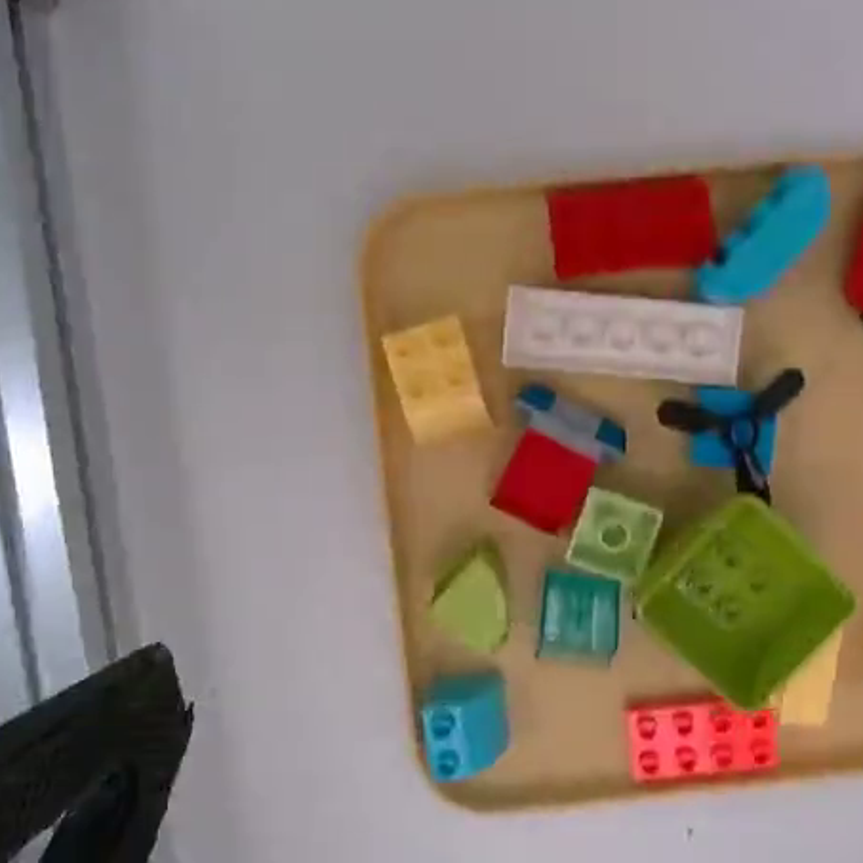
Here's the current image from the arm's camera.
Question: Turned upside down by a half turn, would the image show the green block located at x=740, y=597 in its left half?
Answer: Yes.

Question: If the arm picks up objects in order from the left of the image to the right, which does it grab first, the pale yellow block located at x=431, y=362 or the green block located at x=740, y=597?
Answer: The pale yellow block.

